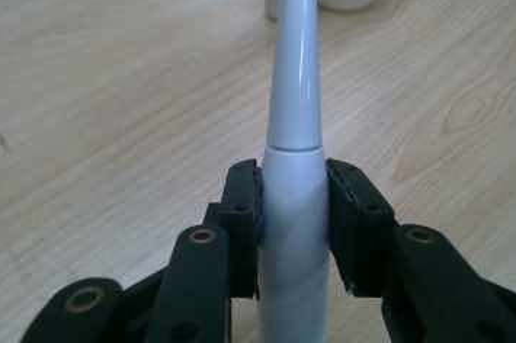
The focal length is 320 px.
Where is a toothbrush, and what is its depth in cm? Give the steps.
Position in the image: (294, 253)
Opposite edges: (263, 168), (324, 168)
Apparent size = 324 - 263 = 61 px
Actual size ≈ 1.8 cm
Depth = focal length × actual size / apparent size = 320 × 1.8 / 61 = 9.4 cm
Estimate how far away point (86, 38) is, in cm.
22.6
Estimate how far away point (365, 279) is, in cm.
7.8
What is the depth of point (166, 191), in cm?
19.0
